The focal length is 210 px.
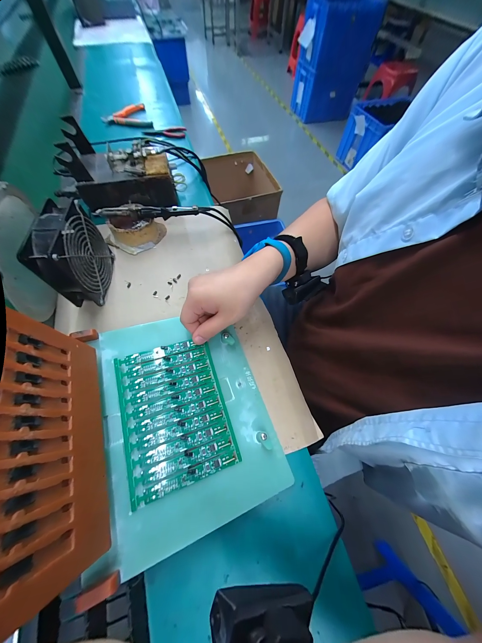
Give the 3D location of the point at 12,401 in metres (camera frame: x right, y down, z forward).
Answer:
(-0.164, 0.058, 0.153)

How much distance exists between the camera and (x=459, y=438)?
148 millimetres

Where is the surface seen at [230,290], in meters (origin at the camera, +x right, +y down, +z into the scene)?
(-0.013, -0.040, 0.273)

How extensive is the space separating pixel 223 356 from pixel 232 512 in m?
0.178

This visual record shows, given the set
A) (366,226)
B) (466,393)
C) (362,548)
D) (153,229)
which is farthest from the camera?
(362,548)

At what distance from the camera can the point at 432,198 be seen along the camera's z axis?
18.2 cm

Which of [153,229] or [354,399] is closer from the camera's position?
[354,399]

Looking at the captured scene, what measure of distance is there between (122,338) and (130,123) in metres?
0.762

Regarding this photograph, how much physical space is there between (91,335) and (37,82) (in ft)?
4.868

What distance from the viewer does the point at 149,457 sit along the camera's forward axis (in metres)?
0.238

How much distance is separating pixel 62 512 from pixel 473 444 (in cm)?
29.3

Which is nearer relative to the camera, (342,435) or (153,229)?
(342,435)

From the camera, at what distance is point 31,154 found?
3.162 feet

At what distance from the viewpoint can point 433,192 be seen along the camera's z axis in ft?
0.597

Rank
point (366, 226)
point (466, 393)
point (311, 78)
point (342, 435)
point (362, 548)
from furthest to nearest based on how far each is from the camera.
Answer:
point (311, 78)
point (362, 548)
point (342, 435)
point (366, 226)
point (466, 393)

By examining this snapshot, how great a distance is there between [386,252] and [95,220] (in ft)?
1.747

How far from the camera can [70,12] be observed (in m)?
1.269

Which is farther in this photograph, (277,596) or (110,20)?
(110,20)

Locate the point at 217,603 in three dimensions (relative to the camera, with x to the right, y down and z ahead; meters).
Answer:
(-0.016, 0.192, 0.146)

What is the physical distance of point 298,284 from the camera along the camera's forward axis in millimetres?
352

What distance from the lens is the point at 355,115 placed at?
155.0 centimetres

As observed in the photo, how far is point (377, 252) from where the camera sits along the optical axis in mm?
228

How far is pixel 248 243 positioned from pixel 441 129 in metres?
1.029
